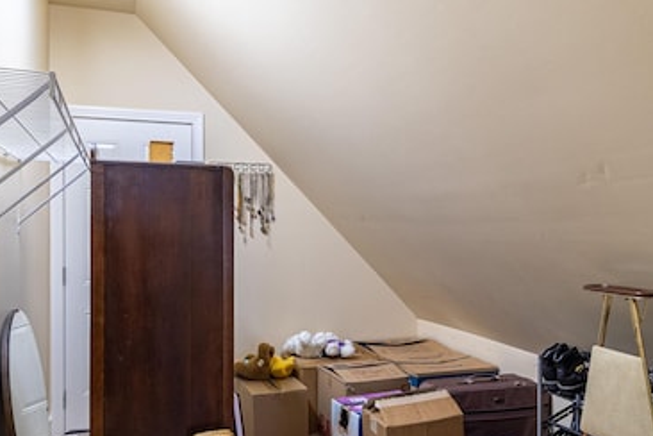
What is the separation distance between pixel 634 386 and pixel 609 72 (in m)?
1.06

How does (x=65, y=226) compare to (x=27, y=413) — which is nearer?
(x=27, y=413)

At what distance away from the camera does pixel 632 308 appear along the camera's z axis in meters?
1.82

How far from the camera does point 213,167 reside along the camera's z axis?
6.67 feet

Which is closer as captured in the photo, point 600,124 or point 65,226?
point 600,124

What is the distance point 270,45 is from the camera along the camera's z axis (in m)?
2.59

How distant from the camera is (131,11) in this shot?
3611mm

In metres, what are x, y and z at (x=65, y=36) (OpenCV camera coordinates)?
(-1.69, -1.16, 3.50)

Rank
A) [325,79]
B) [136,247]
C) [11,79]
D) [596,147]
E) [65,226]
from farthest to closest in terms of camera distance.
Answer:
[65,226]
[325,79]
[136,247]
[596,147]
[11,79]

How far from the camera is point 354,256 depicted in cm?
402

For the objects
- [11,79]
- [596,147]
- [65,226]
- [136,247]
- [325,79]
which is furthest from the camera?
[65,226]

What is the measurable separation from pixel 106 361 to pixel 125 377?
0.30 feet

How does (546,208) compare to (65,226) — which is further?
(65,226)

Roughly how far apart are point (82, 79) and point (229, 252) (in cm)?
216

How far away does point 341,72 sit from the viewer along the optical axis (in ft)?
7.52

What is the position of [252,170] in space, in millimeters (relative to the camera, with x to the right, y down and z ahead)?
(-525, -324, 3811)

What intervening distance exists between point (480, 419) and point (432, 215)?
1.13 meters

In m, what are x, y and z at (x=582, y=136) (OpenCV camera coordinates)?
(0.74, -0.23, 1.63)

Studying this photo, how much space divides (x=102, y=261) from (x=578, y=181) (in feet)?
5.34

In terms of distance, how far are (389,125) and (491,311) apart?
138 centimetres

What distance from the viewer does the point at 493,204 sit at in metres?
2.23

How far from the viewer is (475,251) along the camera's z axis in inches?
104

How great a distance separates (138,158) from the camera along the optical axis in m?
3.57
